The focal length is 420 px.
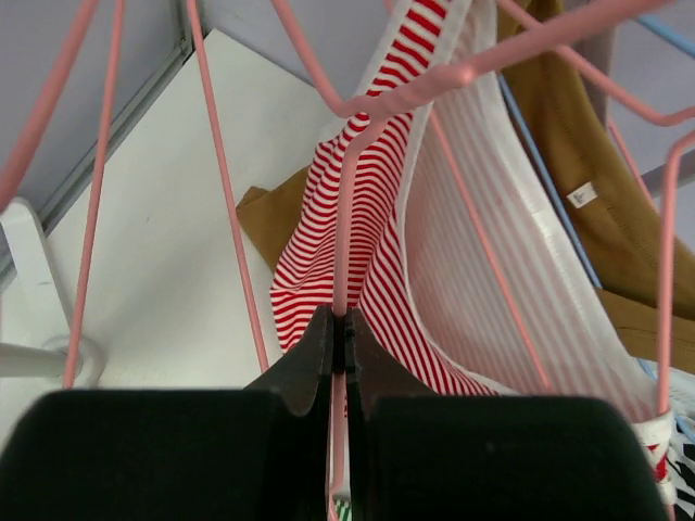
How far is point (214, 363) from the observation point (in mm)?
487

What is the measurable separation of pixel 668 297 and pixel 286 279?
0.317m

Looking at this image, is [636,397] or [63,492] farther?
[636,397]

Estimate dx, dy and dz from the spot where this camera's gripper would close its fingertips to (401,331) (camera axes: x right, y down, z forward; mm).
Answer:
(45, 36, 202)

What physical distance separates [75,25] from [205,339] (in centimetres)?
34.9

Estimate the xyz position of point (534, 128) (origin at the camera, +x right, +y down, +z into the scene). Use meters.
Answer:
(0.124, -0.091, 0.281)

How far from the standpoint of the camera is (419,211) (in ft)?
1.013

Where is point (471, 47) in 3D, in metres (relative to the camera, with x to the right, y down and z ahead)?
(0.065, -0.115, 0.223)

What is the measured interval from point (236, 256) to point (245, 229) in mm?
36

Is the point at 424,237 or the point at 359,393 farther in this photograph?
the point at 424,237

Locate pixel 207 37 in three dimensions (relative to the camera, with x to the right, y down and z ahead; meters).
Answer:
(-0.200, -0.322, 0.594)

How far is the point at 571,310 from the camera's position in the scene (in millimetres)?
229

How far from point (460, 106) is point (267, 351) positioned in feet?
1.198

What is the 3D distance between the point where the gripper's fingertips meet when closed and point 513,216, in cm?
14.4

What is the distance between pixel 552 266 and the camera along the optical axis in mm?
235

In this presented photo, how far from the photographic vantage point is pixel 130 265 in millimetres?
490

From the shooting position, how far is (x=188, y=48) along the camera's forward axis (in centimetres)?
59.5

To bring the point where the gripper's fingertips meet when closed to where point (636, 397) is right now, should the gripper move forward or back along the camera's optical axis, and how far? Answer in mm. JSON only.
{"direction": "forward", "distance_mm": 52}

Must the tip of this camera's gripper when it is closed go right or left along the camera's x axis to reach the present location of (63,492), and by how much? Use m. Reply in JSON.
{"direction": "left", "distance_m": 0.019}

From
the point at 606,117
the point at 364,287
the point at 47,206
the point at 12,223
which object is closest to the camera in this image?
the point at 606,117

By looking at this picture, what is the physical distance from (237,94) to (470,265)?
1.473 ft

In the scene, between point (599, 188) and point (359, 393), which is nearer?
point (359, 393)

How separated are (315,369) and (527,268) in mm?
190

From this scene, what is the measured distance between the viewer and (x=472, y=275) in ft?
0.927

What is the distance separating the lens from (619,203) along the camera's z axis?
0.846 ft

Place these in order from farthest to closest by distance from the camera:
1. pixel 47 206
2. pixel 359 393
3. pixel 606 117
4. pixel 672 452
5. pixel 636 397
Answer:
1. pixel 672 452
2. pixel 47 206
3. pixel 606 117
4. pixel 636 397
5. pixel 359 393

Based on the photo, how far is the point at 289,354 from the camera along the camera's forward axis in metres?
0.101
